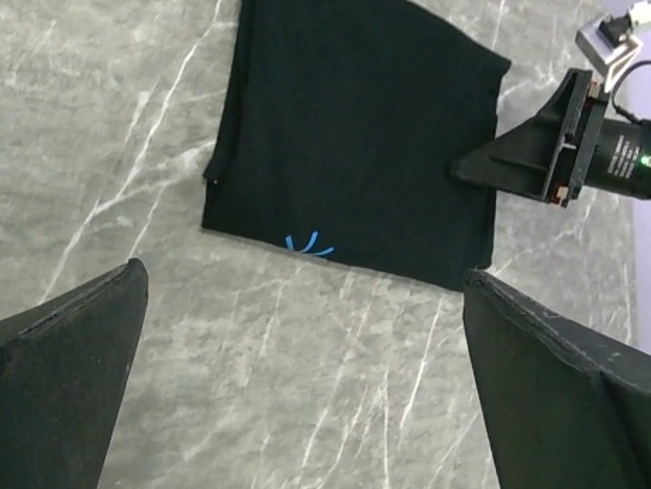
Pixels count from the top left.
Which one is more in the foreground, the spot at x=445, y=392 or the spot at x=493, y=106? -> The spot at x=445, y=392
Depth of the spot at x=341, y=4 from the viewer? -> ~42.2 centimeters
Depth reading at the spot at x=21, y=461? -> ~9.2 centimeters
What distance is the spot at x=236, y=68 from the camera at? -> ~35.7 centimeters
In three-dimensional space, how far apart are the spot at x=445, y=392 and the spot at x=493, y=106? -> ~28.7 centimeters
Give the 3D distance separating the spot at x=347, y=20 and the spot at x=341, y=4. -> ~1.3 centimeters
